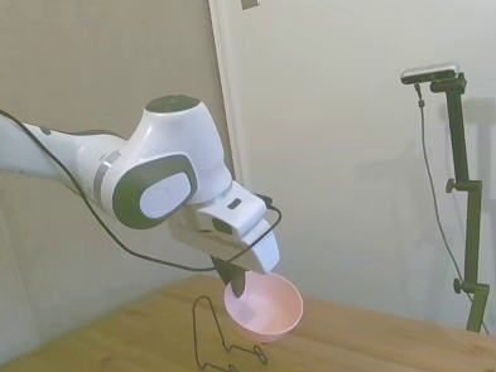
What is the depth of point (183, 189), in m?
0.604
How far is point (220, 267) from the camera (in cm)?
78.6
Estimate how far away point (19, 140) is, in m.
0.569
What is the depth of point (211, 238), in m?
0.732
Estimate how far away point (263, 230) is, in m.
0.677
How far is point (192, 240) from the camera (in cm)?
77.1
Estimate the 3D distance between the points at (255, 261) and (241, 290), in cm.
13.5
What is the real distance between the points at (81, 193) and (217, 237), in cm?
19.6
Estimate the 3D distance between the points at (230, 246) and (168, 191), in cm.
15.4
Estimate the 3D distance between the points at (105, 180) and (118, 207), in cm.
3.6
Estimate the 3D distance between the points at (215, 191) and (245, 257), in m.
0.110
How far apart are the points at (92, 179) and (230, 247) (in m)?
0.213
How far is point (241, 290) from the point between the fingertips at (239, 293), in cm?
1.4
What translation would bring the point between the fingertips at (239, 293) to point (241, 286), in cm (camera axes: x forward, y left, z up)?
-1.7, -0.5, 1.3
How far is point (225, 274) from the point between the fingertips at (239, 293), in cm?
5.3
